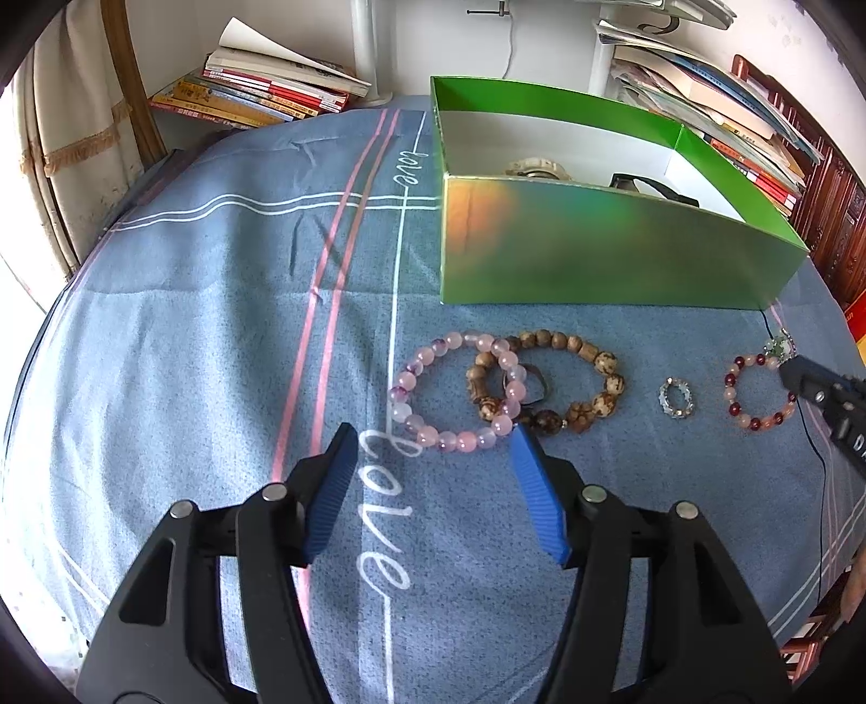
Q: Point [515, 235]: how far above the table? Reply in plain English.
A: It's 1.9 in up.
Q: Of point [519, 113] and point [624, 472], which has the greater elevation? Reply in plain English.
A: Point [519, 113] is higher.
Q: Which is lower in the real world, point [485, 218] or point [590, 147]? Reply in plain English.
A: Point [590, 147] is lower.
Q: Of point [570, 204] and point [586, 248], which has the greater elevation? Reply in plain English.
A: Point [570, 204] is higher.
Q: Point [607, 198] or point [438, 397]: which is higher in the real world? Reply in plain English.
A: Point [607, 198] is higher.
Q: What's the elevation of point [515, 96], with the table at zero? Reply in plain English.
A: It's 2.3 in up.
